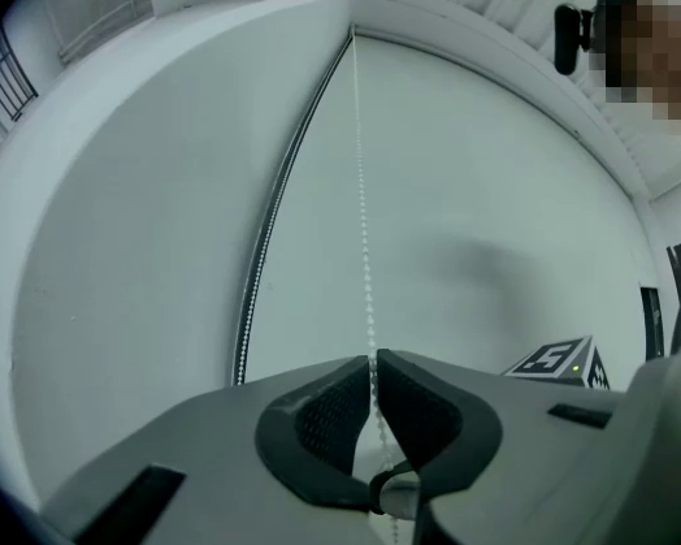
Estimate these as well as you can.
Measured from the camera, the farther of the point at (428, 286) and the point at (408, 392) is the point at (428, 286).
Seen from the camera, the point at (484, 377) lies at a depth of 6.2 centimeters.
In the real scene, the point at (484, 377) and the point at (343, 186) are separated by 29.0 centimeters, point to point.
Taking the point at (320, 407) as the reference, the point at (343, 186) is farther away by 22.0 centimeters.
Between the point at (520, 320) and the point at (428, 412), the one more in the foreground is the point at (428, 412).
